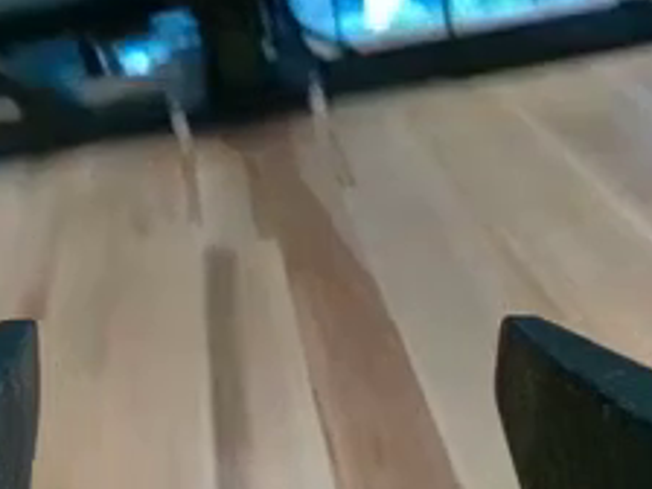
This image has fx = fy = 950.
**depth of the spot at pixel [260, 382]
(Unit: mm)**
422 millimetres.

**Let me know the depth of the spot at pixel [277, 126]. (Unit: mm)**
716 millimetres.

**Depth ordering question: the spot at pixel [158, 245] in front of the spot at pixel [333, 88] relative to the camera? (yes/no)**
Yes.

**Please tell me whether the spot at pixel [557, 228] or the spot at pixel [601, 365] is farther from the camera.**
The spot at pixel [557, 228].

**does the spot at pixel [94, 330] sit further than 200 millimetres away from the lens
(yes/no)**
Yes.

